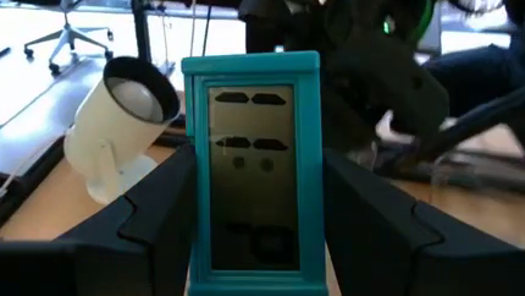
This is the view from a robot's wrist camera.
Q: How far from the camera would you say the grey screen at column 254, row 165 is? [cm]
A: 10.0 centimeters
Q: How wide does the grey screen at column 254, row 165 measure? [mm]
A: 22 millimeters
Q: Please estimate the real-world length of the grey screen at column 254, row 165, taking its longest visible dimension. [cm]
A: 4.6 centimeters
